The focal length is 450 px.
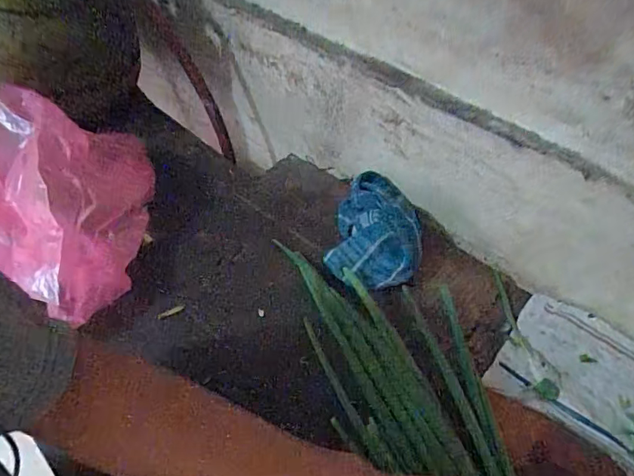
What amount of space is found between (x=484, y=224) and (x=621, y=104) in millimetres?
192

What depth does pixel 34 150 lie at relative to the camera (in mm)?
534

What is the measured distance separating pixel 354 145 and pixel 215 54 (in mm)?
291

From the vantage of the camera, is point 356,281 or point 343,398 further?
point 356,281

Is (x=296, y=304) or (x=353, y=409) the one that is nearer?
(x=353, y=409)

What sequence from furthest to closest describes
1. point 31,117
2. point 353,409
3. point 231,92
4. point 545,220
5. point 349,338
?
point 231,92, point 31,117, point 545,220, point 349,338, point 353,409

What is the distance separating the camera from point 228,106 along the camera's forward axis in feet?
2.644

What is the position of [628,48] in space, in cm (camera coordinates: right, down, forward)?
(24.9, -15.1, 36.2)

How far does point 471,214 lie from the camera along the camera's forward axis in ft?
1.786

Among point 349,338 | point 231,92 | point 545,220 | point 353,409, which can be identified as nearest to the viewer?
point 353,409

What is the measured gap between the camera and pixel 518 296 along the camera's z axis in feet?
1.737

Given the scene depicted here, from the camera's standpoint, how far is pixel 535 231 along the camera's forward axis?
0.505 metres

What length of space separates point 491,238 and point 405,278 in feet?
0.395

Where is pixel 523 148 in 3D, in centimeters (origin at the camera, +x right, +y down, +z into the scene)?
(20.8, -9.0, 45.6)

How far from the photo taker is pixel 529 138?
0.447 meters

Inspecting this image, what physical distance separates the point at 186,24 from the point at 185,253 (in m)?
0.421

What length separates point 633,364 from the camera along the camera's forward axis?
464 mm

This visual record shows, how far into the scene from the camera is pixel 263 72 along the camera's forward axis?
68.4cm

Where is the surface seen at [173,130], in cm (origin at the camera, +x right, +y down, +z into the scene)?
(-24.6, -18.3, 76.6)

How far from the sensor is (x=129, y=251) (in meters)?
0.544

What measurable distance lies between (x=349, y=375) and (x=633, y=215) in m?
0.302

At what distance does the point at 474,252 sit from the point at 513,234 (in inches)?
2.30
